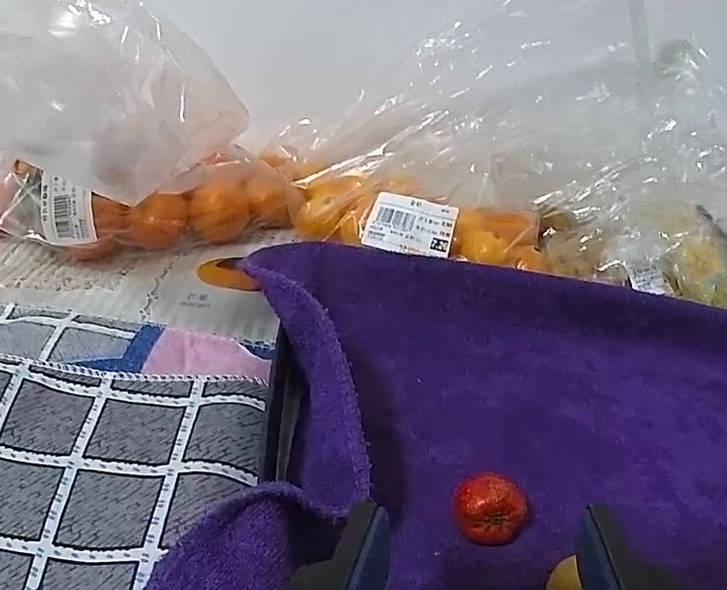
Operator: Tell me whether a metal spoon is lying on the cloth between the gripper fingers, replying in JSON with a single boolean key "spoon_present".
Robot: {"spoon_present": false}
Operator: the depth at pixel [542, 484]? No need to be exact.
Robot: 20 cm
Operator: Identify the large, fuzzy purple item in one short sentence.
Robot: It is a purple towel or cloth.
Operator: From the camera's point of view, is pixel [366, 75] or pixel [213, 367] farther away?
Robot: pixel [366, 75]
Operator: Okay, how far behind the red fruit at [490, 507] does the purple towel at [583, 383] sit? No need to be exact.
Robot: 9 cm
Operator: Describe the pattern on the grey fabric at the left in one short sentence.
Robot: It has a grid of white lines forming dark grey squares.
